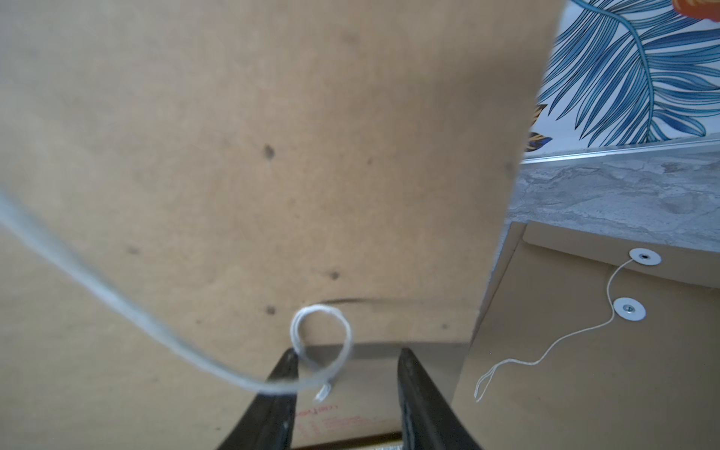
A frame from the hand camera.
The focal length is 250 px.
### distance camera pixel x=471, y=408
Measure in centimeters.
28.3

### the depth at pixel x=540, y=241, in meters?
0.358

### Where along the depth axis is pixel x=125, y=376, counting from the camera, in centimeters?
9.0

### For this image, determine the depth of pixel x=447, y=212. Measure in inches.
2.7

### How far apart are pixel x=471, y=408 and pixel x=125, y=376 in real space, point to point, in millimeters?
326

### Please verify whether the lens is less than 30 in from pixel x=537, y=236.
yes

